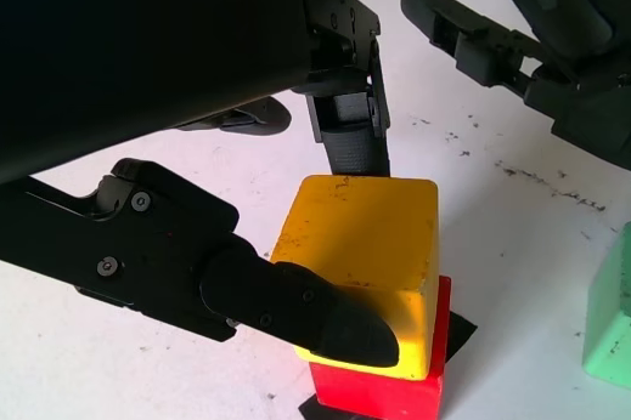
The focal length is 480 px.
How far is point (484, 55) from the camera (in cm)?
21.2
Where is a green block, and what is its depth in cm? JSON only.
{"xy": [623, 319], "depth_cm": 16.9}
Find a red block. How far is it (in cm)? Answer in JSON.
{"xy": [409, 402], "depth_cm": 18.4}
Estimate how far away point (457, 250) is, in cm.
25.5
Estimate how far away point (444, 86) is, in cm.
34.9
